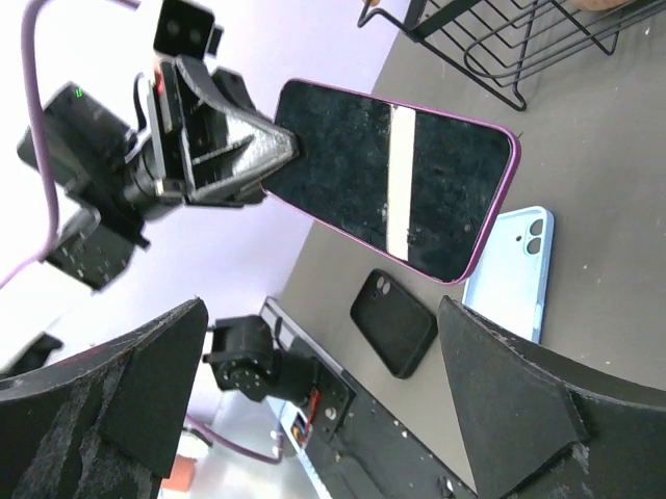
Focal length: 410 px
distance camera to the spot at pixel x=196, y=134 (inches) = 11
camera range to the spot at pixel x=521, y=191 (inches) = 15
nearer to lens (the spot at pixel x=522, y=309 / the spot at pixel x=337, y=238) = spot at pixel x=522, y=309
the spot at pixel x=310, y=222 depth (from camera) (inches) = 33
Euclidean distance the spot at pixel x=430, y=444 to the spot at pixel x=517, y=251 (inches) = 7
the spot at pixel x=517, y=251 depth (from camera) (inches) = 14
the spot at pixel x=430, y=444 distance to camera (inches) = 14
